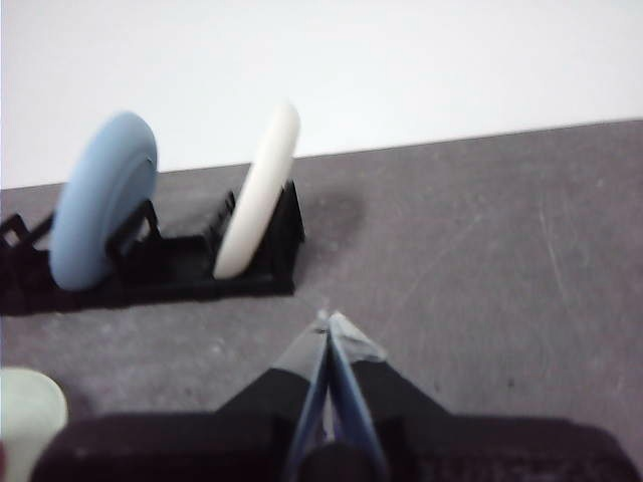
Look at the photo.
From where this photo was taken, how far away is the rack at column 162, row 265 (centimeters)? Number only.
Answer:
52.5
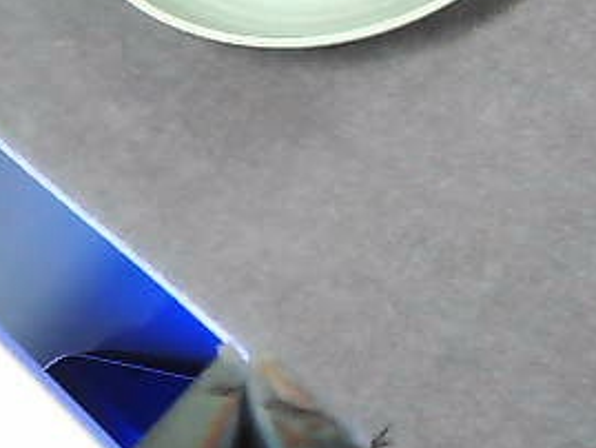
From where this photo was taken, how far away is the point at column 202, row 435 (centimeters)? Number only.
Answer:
10.5
